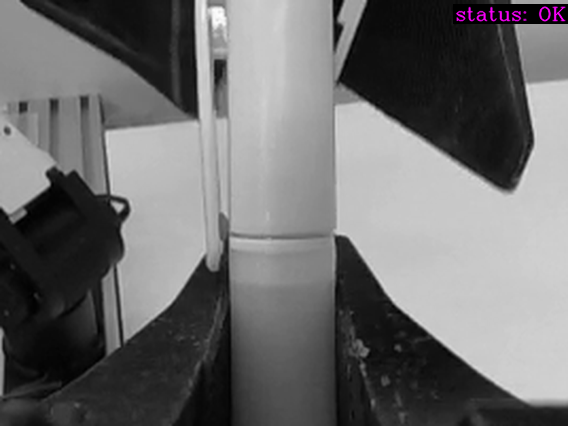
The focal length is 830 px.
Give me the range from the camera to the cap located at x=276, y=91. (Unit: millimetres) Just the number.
105
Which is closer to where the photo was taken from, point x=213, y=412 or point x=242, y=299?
point x=213, y=412
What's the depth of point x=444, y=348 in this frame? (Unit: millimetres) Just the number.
98
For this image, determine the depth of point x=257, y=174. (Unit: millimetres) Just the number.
107
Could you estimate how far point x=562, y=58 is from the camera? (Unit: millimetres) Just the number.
924
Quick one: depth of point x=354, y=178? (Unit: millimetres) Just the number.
749
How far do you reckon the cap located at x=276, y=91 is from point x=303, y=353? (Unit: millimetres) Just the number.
34
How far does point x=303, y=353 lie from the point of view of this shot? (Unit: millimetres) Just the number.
108
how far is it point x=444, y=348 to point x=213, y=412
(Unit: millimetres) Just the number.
31
